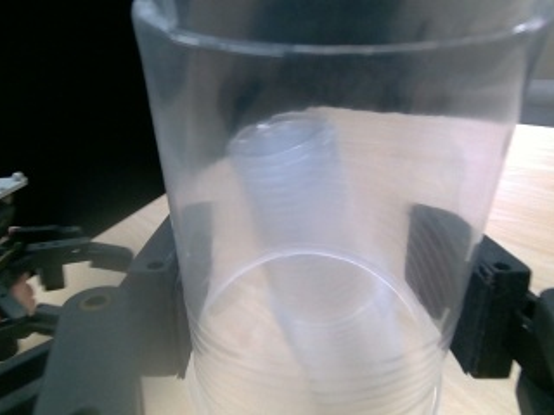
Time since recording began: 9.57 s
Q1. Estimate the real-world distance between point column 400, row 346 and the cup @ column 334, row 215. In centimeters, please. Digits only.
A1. 3.0

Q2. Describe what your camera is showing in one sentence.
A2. A clear plastic cup is between the dark jaws of a gripper above a light wood-look surface, with another translucent cup-like shape visible through it.

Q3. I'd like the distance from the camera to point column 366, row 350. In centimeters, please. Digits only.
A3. 6.7

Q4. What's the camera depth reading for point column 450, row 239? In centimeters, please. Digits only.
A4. 6.2

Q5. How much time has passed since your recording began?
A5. 9.57 s have passed since the recording began.

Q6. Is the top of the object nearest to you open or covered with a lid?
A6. Its top is open, with no lid on it.

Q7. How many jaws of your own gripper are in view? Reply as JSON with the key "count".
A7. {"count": 2}

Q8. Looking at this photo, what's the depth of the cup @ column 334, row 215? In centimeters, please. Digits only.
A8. 5.7

